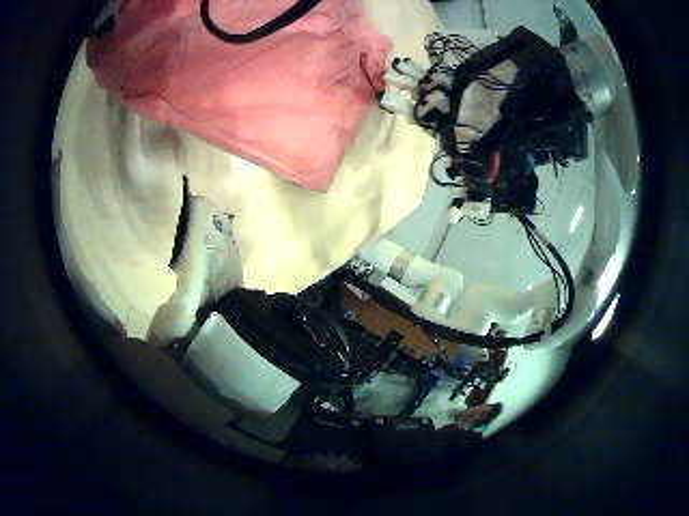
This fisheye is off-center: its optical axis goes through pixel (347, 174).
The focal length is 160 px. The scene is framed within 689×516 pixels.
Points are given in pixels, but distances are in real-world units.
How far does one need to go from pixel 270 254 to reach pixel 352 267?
356 mm

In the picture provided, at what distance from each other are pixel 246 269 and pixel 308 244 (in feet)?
0.351

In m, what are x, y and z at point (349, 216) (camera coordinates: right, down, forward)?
(0.006, 0.083, 0.318)

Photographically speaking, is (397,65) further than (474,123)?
Yes

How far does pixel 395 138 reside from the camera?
0.359 metres

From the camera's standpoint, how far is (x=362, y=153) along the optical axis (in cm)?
28.9

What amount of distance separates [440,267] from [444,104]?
1.368 ft

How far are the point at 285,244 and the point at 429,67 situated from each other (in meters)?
0.581

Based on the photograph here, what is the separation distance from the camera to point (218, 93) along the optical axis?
0.103 metres

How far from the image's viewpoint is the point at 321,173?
0.630ft

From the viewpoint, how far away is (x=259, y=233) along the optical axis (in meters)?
0.183

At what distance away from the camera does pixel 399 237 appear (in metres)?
1.329

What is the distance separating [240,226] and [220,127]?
0.369ft

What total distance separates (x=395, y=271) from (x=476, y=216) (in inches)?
12.79

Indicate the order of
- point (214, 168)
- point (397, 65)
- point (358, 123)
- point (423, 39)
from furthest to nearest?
point (423, 39) → point (358, 123) → point (397, 65) → point (214, 168)

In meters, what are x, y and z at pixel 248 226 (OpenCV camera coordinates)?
(-0.117, 0.063, 0.170)

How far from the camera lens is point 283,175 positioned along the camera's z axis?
0.165 meters

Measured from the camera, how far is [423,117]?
0.148 meters

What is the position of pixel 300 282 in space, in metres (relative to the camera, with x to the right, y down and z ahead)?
(-0.088, 0.206, 0.266)

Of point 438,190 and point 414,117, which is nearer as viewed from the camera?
point 414,117

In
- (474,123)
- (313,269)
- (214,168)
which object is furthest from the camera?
(313,269)

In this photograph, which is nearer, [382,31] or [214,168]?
[214,168]

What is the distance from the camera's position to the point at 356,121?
0.726 ft
